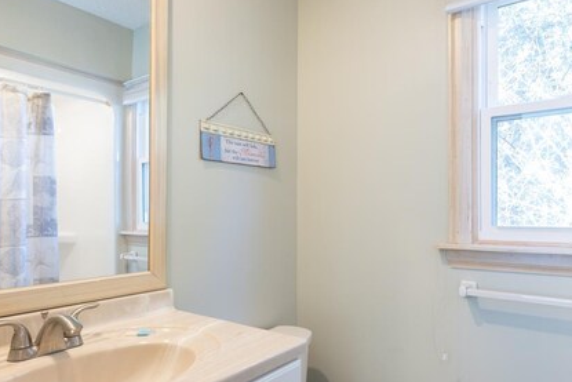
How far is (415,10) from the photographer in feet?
4.94

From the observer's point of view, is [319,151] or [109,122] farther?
[319,151]

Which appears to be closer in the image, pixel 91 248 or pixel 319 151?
pixel 91 248

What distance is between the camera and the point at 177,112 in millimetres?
1327

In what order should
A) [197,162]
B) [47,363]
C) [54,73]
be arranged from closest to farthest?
1. [47,363]
2. [54,73]
3. [197,162]

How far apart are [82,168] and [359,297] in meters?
1.13

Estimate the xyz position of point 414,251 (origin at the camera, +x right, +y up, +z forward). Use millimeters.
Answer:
(512, -242, 1464)

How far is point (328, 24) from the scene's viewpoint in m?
1.76

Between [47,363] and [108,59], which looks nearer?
[47,363]

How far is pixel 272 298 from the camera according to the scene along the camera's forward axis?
5.44 feet

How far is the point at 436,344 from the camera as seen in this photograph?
1.39 metres

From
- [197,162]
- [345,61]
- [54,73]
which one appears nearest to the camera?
[54,73]

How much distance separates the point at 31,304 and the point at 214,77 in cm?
92

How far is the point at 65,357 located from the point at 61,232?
33 centimetres

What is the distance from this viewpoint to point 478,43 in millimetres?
1368

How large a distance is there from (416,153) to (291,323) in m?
0.96

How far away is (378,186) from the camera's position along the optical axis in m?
1.57

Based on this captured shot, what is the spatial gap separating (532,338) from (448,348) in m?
0.29

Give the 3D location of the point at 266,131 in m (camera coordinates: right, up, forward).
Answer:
(-0.08, 0.25, 1.67)

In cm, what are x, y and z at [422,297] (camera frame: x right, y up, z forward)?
(54, -42, 143)

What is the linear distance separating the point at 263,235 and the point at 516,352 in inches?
41.0

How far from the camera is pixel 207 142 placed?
1.41 metres

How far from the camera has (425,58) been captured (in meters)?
1.47
